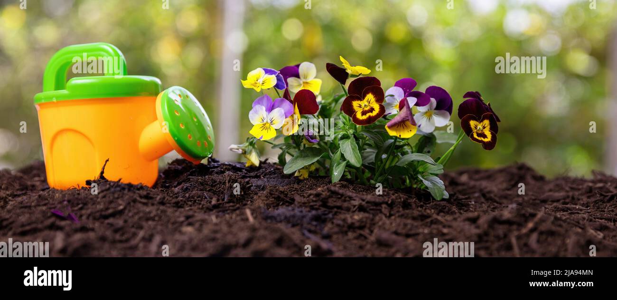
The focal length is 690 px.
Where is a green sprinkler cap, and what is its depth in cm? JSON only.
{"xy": [186, 123], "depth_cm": 64.3}
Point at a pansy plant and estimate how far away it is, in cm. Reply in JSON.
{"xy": [361, 127], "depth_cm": 63.2}
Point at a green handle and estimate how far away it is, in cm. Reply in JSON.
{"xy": [78, 55], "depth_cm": 66.5}
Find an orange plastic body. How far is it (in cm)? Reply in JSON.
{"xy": [101, 140], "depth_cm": 63.8}
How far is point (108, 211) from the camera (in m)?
0.551
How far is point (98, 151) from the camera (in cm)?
63.9
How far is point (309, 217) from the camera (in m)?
0.541
